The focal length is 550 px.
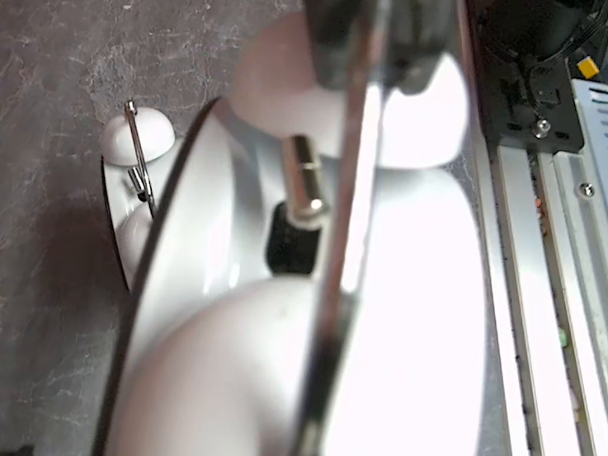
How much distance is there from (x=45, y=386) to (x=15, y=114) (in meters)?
0.17

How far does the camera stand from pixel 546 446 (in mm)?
345

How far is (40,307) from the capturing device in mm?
307

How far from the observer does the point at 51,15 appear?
391 millimetres

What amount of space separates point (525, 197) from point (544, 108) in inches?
2.76

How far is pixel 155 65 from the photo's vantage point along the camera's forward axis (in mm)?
393

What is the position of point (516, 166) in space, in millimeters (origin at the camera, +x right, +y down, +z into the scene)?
(151, -44, 426)

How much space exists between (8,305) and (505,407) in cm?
28.8

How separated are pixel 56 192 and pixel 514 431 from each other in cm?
29.9

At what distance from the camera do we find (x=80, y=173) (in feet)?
1.13

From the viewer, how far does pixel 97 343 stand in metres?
0.31

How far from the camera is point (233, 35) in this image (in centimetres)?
42.1

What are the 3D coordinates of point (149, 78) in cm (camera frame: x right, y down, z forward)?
(-11.4, -10.3, 38.7)

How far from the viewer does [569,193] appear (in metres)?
0.42

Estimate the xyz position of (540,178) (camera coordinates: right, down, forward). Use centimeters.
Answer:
(16.8, -3.7, 42.9)

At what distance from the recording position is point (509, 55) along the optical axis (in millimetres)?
448
